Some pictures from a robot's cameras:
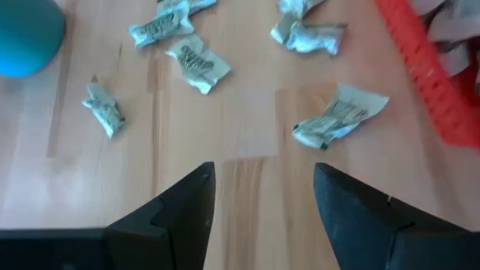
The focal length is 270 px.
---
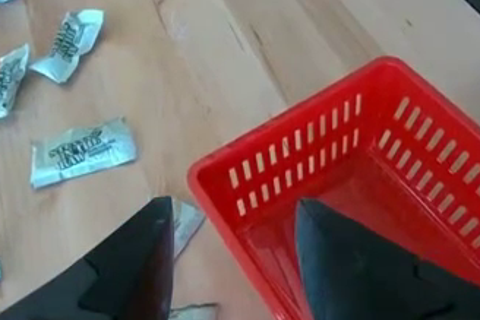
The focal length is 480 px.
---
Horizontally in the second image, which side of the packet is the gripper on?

Right.

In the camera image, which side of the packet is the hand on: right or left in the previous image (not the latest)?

Left.

